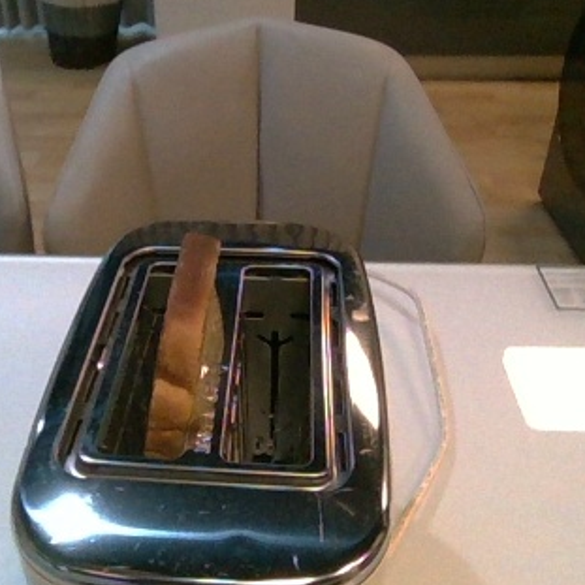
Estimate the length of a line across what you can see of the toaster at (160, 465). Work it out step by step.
Actual size: about 15.1 cm
Endpoints: (21, 465), (388, 465)
Apparent size = 388 - 21 = 367 px
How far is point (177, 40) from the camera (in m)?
0.912
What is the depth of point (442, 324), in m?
0.695
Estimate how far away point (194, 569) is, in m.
0.268
